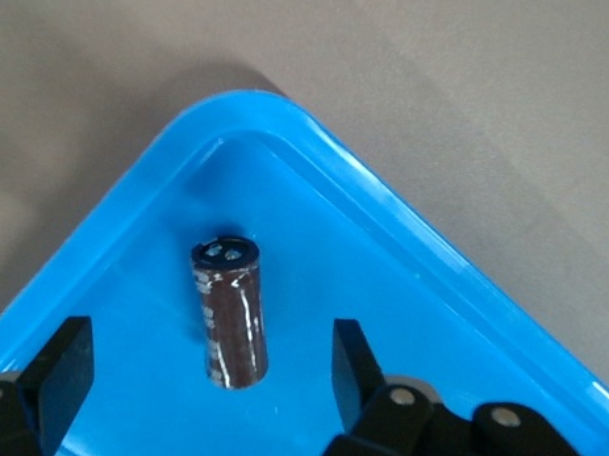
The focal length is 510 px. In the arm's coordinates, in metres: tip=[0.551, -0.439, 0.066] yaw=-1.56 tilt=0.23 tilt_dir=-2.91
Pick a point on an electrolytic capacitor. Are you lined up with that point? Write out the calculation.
Electrolytic capacitor: pixel (229, 312)
Going straight down, the gripper lands at: (212, 287)
Error right in the picture ~ 0.006 m
Error up in the picture ~ -0.012 m
Picture right, in the arm's axes = (cos(yaw), sin(yaw)) = (cos(-1.56), sin(-1.56)) = (0.011, -1.000)
Picture up, in the arm's axes = (-sin(yaw), cos(yaw)) = (1.000, 0.011)
Move = error right * picture right + error up * picture up = 0.006 * (0.011, -1.000) + (-0.012) * (1.000, 0.011) = (-0.012, -0.006) m
Target = tip + move = (0.551, -0.439) + (-0.012, -0.006) = (0.539, -0.445) m
Length of the move = sqrt((-0.012)**2 + (-0.006)**2) = 0.013 m
Lined up (within 0.02 m)? 0.013 < 0.02, so yes
